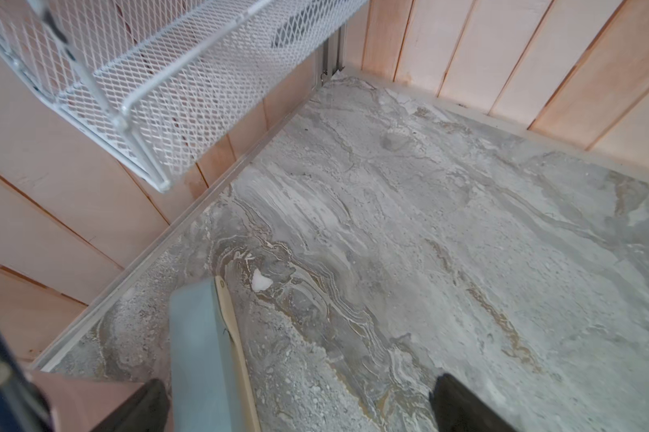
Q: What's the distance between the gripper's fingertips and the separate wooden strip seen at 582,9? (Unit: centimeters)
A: About 38.0 cm.
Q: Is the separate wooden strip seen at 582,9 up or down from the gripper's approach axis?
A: Up.
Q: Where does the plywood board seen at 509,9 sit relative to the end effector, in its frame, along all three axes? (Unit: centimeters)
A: Right: 20.8 cm / up: 15.3 cm / forward: 27.5 cm.
